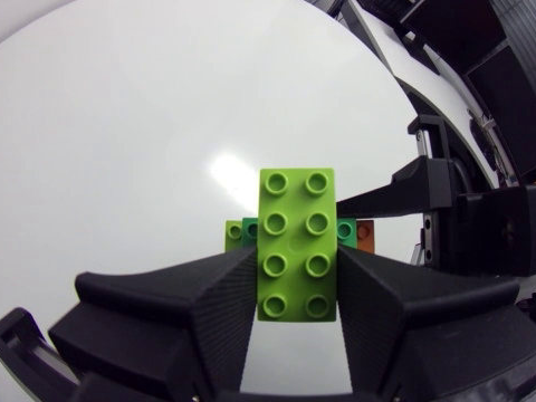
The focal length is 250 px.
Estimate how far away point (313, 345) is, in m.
0.29
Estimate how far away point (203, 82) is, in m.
0.36
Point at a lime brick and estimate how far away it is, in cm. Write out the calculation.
Location: (296, 242)
Edge pixels: (257, 245), (336, 245)
Apparent size = 336 − 257 = 79 px
Actual size ≈ 3.0 cm
Depth = focal length × actual size / apparent size = 250 × 3.0 / 79 = 9.5 cm
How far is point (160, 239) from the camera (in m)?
0.25
